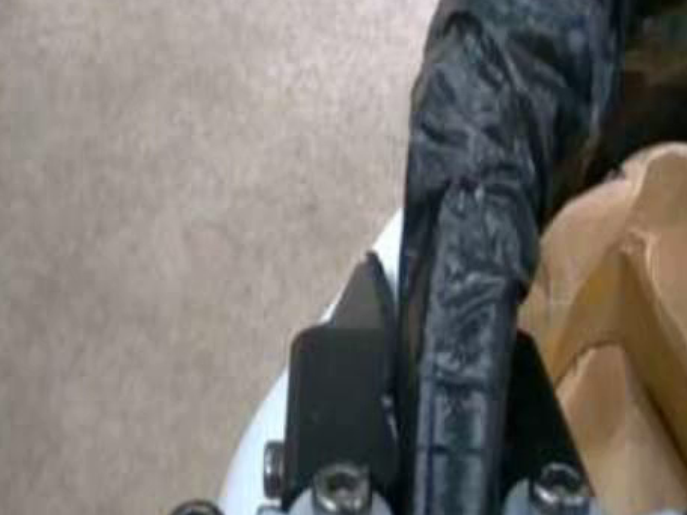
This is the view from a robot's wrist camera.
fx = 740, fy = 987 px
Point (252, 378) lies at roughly 21.5 inches from the camera.
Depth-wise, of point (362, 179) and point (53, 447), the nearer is point (53, 447).
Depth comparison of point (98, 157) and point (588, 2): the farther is point (98, 157).
